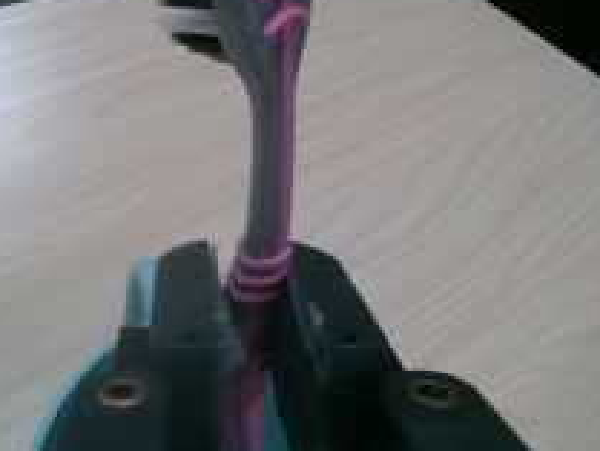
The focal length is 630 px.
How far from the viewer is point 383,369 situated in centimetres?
8.0

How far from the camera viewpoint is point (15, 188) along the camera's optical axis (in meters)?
0.274

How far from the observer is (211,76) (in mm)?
375

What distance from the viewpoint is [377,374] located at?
0.079 meters

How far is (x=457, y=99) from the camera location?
0.437 meters

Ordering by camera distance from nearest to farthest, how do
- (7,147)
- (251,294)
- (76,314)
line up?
(251,294) < (76,314) < (7,147)

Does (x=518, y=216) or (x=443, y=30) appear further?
(x=443, y=30)

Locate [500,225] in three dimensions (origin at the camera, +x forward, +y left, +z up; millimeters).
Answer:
(365, -107, -1)

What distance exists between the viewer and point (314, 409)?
79mm

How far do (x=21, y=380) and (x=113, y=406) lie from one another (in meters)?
0.176

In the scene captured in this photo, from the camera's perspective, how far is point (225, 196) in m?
0.313

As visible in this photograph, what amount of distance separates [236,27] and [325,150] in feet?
0.924

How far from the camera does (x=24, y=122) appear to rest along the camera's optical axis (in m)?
0.303

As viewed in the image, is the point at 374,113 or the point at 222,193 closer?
the point at 222,193

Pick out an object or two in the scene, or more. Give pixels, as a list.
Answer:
- toothbrush [268, 127]

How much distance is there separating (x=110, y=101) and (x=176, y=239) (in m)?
0.100

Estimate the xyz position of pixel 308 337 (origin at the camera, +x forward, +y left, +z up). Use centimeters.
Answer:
(8.3, -0.1, -1.5)

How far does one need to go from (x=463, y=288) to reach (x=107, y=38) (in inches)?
9.70
